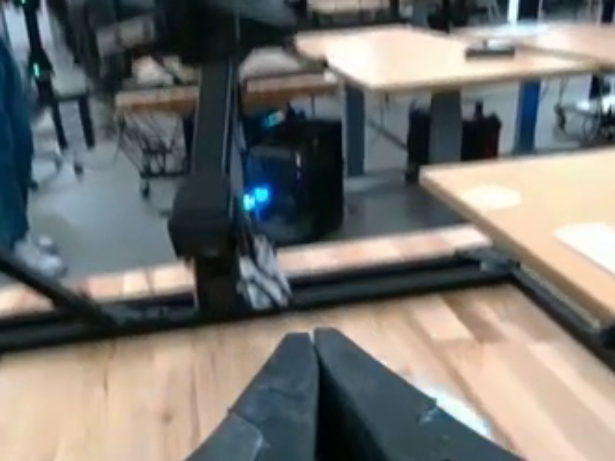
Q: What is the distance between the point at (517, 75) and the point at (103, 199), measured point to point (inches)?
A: 85.6in
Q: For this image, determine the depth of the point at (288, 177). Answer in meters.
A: 2.726m
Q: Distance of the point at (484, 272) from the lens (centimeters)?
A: 77.8cm
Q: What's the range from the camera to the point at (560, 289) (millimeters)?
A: 795mm
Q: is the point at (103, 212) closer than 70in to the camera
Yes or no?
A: no
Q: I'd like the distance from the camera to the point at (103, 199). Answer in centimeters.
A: 325.4cm
